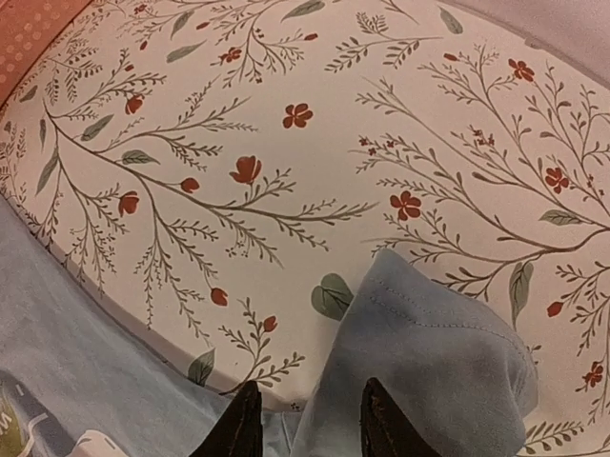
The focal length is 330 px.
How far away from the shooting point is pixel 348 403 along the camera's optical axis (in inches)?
4.89

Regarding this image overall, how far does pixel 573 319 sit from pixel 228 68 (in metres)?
0.242

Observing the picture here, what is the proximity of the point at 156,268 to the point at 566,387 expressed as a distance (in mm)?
218

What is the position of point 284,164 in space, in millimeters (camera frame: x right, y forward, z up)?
(-11, 160, 31)

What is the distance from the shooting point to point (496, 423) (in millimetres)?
108

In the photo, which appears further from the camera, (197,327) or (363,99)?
(363,99)

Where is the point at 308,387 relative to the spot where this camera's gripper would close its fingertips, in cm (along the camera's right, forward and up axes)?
(-0.1, 3.7, -1.8)

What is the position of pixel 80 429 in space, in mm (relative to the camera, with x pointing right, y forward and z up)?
(-135, 134, -121)

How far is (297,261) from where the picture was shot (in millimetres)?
146

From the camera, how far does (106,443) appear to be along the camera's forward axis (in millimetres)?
131

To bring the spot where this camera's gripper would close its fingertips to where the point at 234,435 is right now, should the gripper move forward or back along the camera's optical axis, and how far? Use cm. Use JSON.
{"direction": "back", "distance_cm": 3.0}

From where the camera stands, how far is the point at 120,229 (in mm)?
164

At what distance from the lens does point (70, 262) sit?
0.540 ft

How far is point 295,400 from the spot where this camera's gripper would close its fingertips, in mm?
44

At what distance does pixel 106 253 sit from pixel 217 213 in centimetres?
7.4

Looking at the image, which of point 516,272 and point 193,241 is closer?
point 516,272

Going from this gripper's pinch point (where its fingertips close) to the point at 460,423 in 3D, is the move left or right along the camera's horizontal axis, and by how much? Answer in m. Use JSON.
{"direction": "right", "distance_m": 0.065}

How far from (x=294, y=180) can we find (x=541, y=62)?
18.4 centimetres

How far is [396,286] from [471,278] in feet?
0.118

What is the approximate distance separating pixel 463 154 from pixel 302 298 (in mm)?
106

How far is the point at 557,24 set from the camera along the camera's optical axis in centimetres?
15.3

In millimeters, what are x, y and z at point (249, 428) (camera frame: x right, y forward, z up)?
(-16, 75, -55)

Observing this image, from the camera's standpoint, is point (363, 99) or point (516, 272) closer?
point (516, 272)

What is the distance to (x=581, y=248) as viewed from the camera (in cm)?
12.7

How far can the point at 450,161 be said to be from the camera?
0.149 meters
